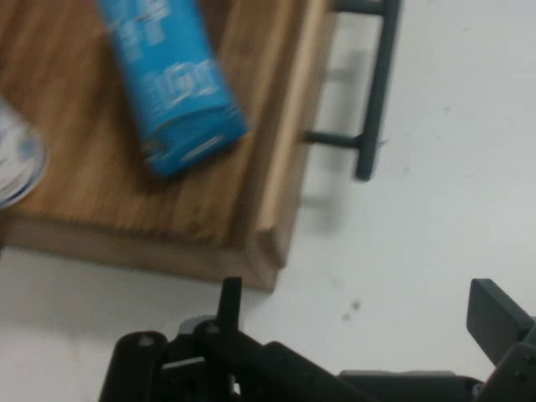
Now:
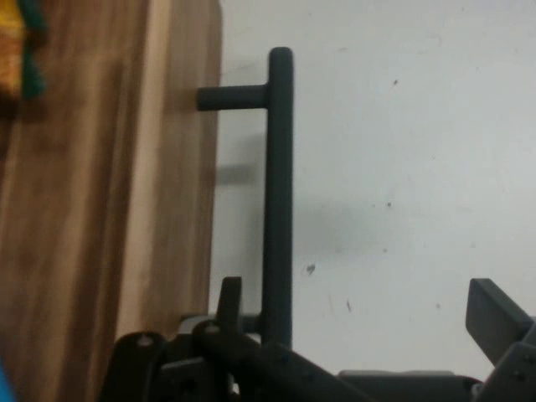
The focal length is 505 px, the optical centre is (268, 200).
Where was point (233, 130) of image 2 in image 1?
[333, 44]
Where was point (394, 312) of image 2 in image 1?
[434, 176]
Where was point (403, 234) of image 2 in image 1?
[448, 128]
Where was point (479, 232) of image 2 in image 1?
[504, 132]
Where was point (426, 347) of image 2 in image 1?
[453, 200]
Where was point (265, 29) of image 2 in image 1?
out of view
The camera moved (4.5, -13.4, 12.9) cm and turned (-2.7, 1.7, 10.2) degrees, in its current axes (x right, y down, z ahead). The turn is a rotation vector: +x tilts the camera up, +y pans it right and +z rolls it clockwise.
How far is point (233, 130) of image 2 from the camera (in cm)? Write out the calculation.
Same point in image 1: (333, 44)
Lens distortion: small
Corrected for the turn = (333, 44) rotated by (2.7, -1.7, -10.2) degrees = (288, 10)
Parallax in y = 10 - 130 = -120 px
Pixels from centre = 10 - 200 = -190 px
Depth = (focal length * move down - pixels from centre * move ahead) / parallax = (505 * (-13.4) - (-190) * 12.9) / (-120) = (-6767 - (-2451)) / (-120) = -4316 / (-120) = 36.0 cm
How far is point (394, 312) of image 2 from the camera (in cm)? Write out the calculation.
Same point in image 1: (434, 176)
Lens distortion: small
Corrected for the turn = (434, 176) rotated by (2.7, -1.7, -10.2) degrees = (409, 125)
Parallax in y = 125 - 312 = -187 px
Pixels from centre = 125 - 200 = -75 px
Depth = (focal length * move down - pixels from centre * move ahead) / parallax = (505 * (-13.4) - (-75) * 12.9) / (-187) = (-6767 - (-967.5)) / (-187) = -5799.5 / (-187) = 31.0 cm
